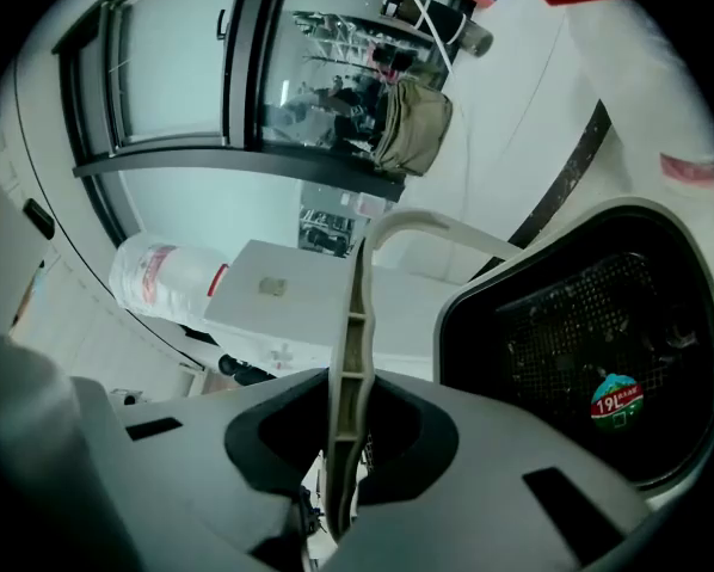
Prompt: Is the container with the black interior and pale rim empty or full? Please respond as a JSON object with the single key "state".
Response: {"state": "empty"}

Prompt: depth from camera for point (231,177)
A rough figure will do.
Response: 61 cm.

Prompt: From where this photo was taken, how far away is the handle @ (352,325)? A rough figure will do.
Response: 10 cm.

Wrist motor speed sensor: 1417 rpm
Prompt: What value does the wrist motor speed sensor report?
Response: 1417 rpm

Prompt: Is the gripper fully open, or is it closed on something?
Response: Closed on something

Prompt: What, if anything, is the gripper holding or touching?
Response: A pale, ribbed, curved handle

